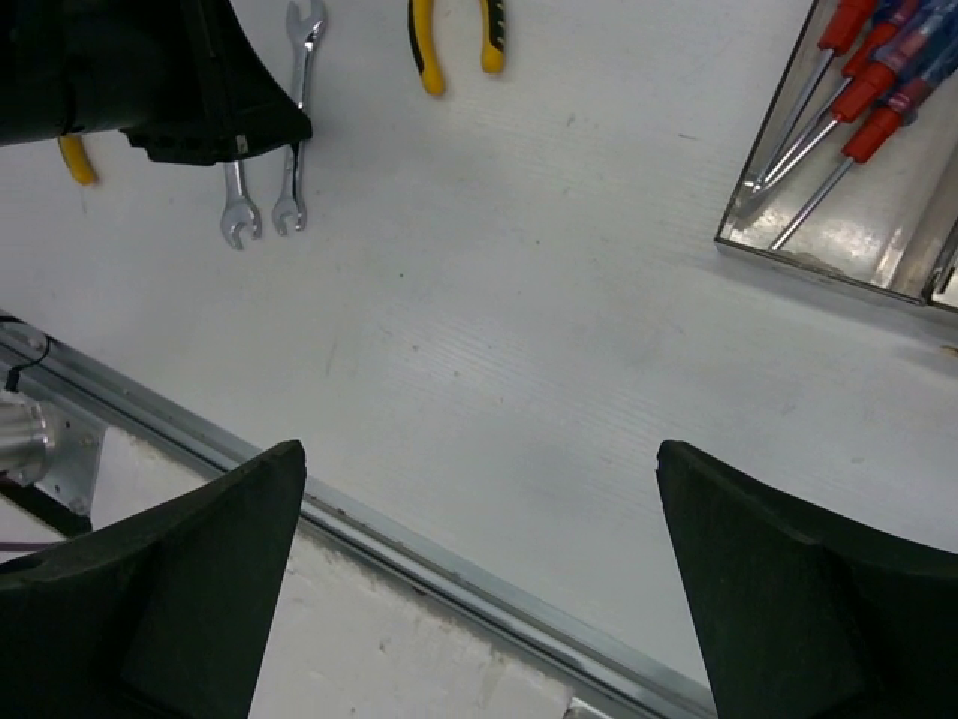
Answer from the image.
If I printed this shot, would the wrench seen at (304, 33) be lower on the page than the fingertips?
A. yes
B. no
B.
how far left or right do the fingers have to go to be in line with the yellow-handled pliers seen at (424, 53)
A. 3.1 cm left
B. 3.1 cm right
A.
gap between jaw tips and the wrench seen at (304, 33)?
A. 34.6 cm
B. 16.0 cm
A.
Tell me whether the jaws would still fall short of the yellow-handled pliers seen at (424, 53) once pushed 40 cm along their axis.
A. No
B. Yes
A.
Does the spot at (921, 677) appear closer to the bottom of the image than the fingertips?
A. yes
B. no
A.
